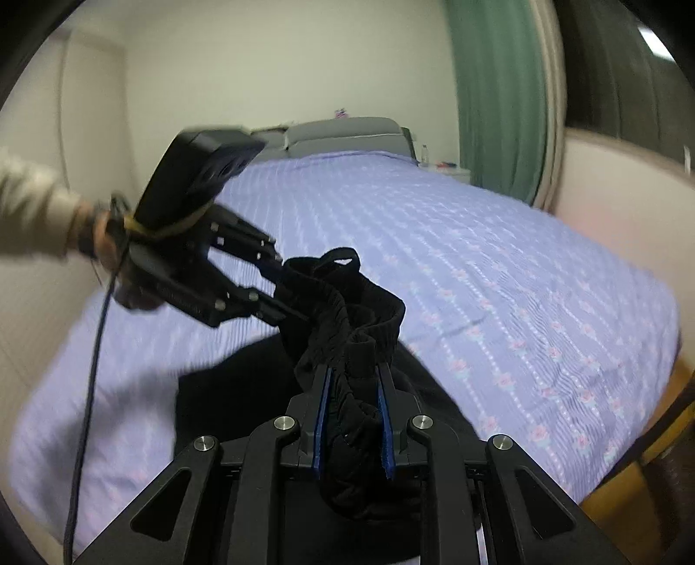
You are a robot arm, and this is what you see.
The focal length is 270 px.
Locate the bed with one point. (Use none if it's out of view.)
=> x=500, y=283
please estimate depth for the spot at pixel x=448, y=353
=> approx. 32.7 cm
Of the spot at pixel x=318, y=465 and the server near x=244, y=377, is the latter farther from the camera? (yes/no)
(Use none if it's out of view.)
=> none
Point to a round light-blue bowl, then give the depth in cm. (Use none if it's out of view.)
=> none
